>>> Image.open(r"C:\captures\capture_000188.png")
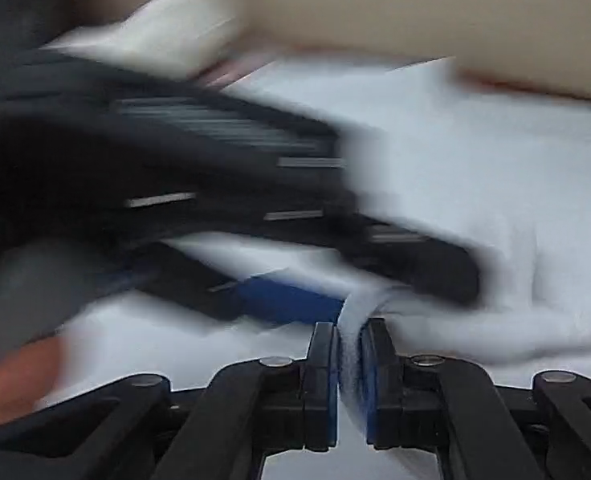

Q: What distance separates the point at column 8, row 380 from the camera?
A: Measured from the camera, the point at column 8, row 380 is 5.3 in away.
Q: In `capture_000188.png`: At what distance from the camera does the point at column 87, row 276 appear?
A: From the lens, the point at column 87, row 276 is about 6.1 in away.
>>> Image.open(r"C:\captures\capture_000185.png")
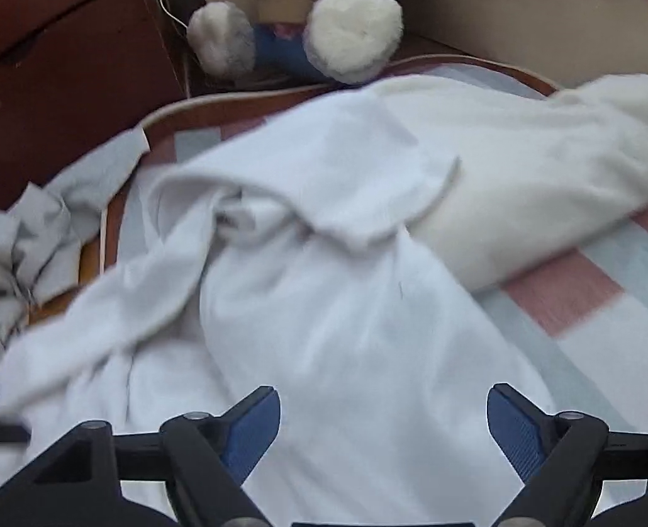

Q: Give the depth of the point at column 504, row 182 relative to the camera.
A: As far as I can tell, the point at column 504, row 182 is 11.5 in from the camera.
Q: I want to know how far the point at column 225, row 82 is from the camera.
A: The distance from the camera to the point at column 225, row 82 comes out to 25.8 in.
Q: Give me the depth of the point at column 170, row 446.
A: The point at column 170, row 446 is at a depth of 3.2 in.
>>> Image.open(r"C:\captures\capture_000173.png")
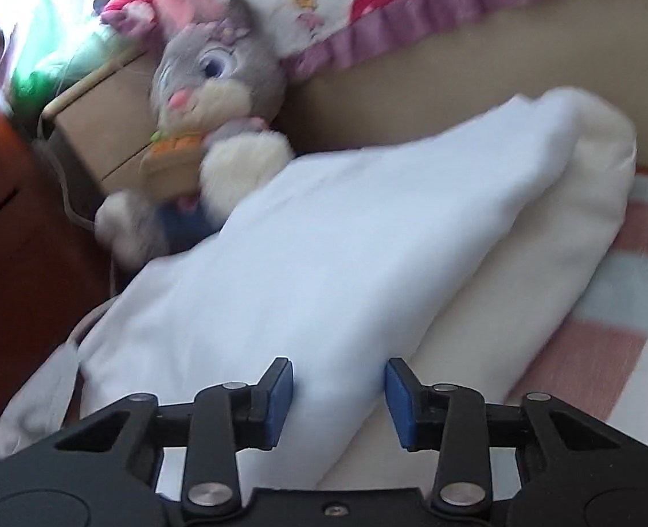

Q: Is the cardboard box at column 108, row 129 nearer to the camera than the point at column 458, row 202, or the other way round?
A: Comparing how far the point at column 458, row 202 and the cardboard box at column 108, row 129 are from the camera, the nearer is the point at column 458, row 202.
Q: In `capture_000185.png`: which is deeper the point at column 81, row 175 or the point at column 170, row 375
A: Measured from the camera, the farther of the point at column 81, row 175 and the point at column 170, row 375 is the point at column 81, row 175.
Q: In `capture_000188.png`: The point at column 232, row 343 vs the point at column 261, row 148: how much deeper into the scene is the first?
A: Behind the point at column 261, row 148, at a greater camera distance, sits the point at column 232, row 343, by 5.8 in.
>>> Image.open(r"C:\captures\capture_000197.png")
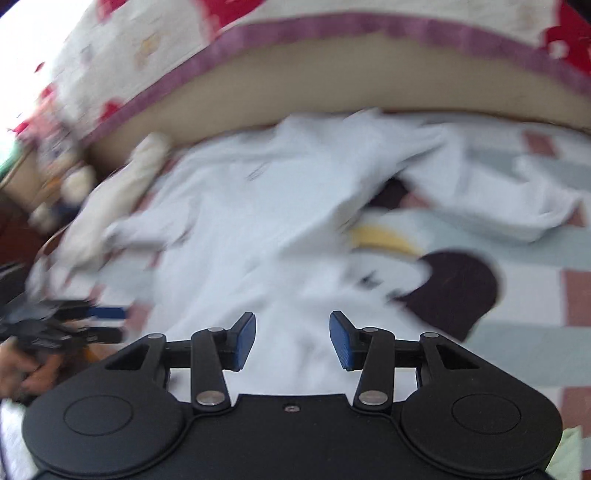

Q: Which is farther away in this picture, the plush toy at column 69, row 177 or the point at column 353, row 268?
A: Of the plush toy at column 69, row 177 and the point at column 353, row 268, the one farther from the camera is the plush toy at column 69, row 177.
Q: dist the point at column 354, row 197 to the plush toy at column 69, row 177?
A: The vector from the point at column 354, row 197 to the plush toy at column 69, row 177 has a length of 35.6 in.
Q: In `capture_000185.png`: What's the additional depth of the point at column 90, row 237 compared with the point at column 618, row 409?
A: Taking the point at column 618, row 409 as the reference, the point at column 90, row 237 is farther away by 12.7 in.
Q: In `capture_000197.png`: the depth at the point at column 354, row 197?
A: The photo places the point at column 354, row 197 at a depth of 12.7 in.
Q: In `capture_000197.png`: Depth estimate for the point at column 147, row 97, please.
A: The estimated depth of the point at column 147, row 97 from the camera is 22.3 in.
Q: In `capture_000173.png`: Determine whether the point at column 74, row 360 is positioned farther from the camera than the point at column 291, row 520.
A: yep
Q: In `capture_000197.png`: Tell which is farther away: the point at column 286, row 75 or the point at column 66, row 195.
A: Measured from the camera, the farther of the point at column 286, row 75 and the point at column 66, row 195 is the point at column 66, row 195.
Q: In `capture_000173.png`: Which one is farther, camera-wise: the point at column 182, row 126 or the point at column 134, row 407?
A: From the camera's viewpoint, the farther of the point at column 182, row 126 and the point at column 134, row 407 is the point at column 182, row 126.
